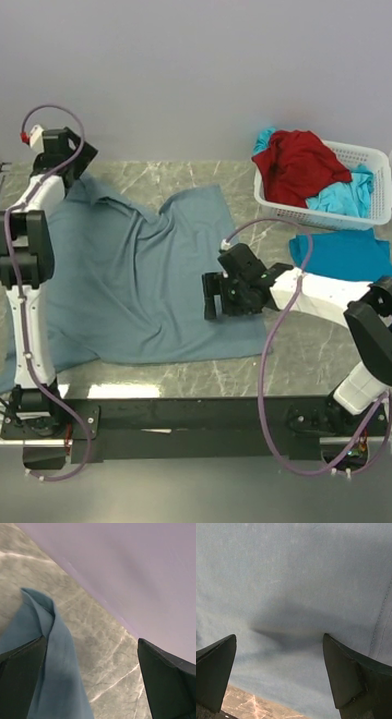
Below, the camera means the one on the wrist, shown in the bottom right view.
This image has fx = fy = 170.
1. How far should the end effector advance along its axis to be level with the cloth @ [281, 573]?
35 millimetres
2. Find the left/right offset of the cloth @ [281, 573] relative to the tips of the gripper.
right: 2 millimetres
